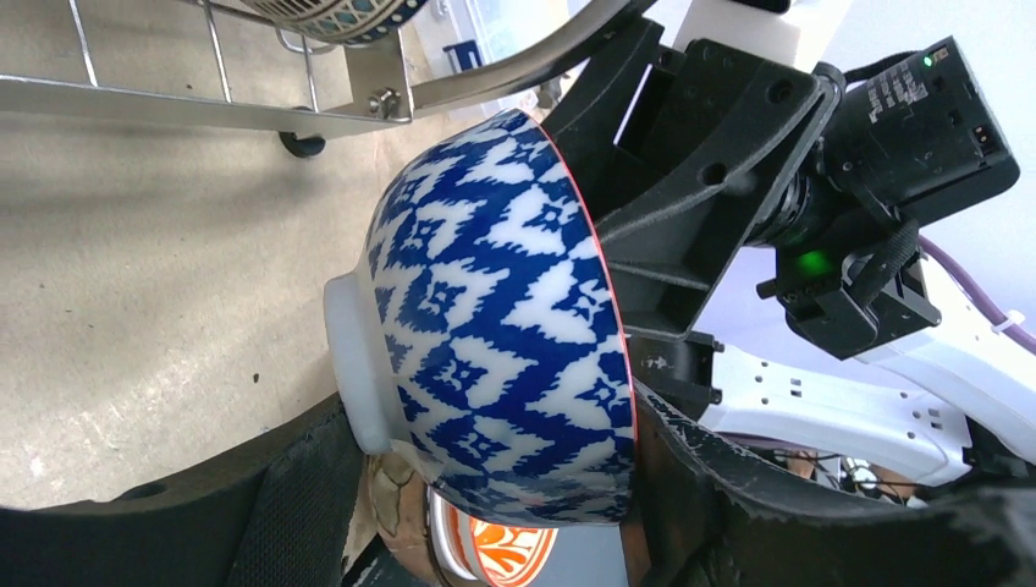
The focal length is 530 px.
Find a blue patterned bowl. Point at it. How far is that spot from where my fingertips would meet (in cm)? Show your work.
Where the fingertips would meet: at (498, 387), depth: about 14.8 cm
Blue patterned bowl: at (477, 339), depth: about 9.9 cm
Forward = object depth - fingertip depth = 9.9 - 14.8 = -4.9 cm
Right of the fingertips: about -0.1 cm
Down from the fingertips: about -1.7 cm
Straight-line distance = sqrt(forward^2 + right^2 + down^2) = sqrt((-4.9)^2 + (-0.1)^2 + (-1.7)^2) = 5.2 cm
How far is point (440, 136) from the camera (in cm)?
36.6
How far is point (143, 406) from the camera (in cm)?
18.9
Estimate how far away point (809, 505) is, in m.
0.064
